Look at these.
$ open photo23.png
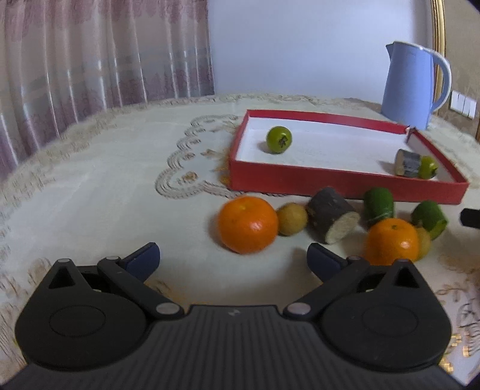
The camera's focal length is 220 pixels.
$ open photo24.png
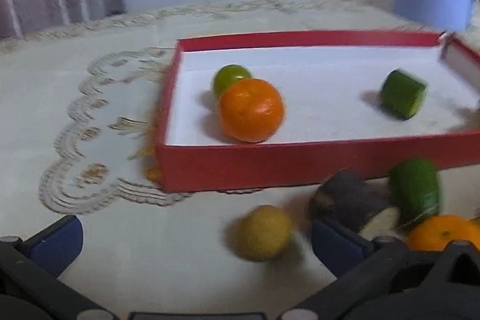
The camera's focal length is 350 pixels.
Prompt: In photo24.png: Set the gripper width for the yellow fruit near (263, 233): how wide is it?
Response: 24 millimeters

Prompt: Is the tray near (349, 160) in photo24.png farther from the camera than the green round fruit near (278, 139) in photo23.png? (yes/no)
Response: no

